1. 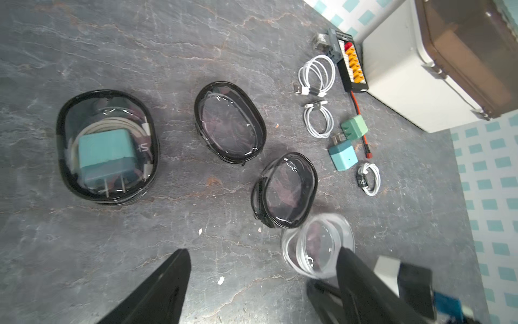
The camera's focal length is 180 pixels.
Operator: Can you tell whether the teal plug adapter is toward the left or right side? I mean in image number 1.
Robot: right
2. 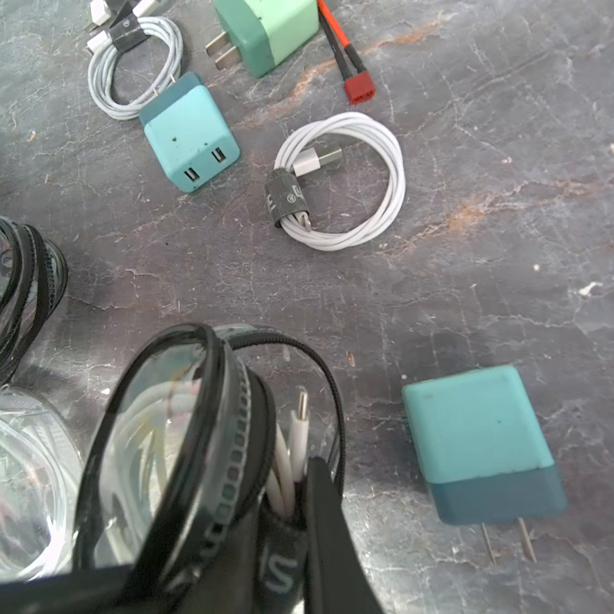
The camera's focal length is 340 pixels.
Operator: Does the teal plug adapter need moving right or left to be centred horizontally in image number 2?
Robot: right
